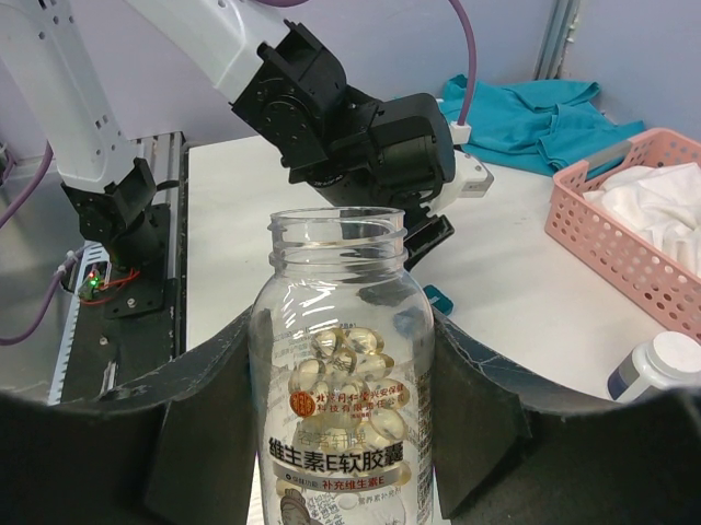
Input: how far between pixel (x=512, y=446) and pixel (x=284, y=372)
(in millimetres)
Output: 54
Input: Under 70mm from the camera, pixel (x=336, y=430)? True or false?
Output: false
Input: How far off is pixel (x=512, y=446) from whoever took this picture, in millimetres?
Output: 64
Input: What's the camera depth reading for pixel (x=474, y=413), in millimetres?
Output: 83
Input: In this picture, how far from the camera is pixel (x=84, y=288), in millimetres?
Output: 523
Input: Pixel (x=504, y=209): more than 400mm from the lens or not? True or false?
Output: true
